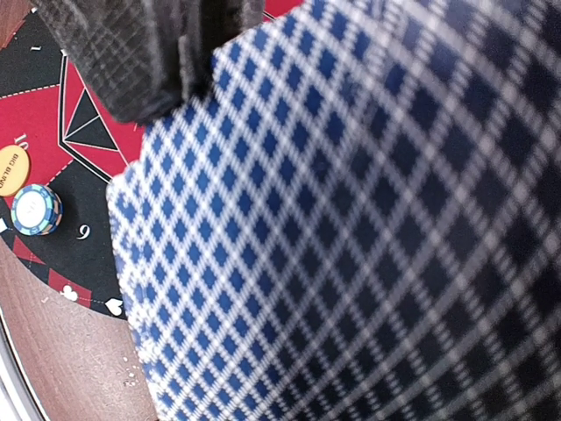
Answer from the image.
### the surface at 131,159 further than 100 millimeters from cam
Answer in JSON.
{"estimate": true}

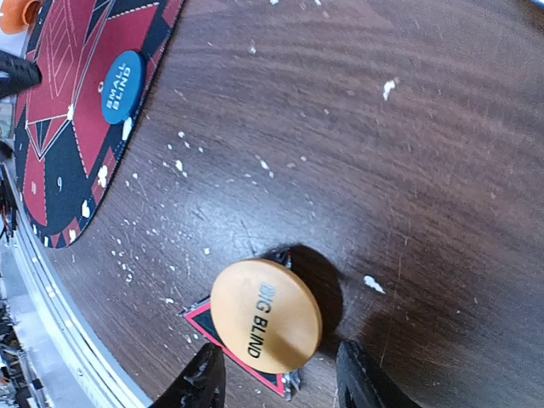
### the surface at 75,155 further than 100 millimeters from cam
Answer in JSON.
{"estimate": true}

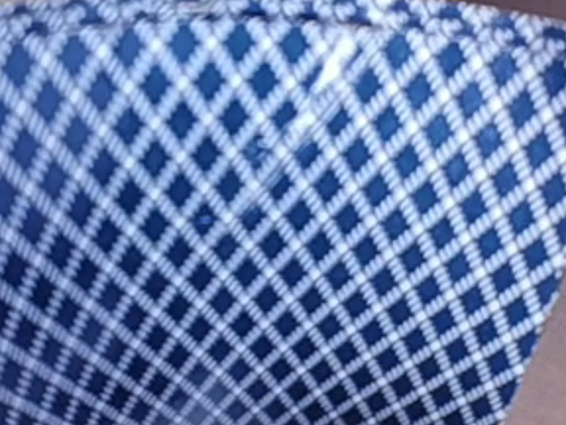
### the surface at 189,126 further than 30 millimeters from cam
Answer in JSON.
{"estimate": true}

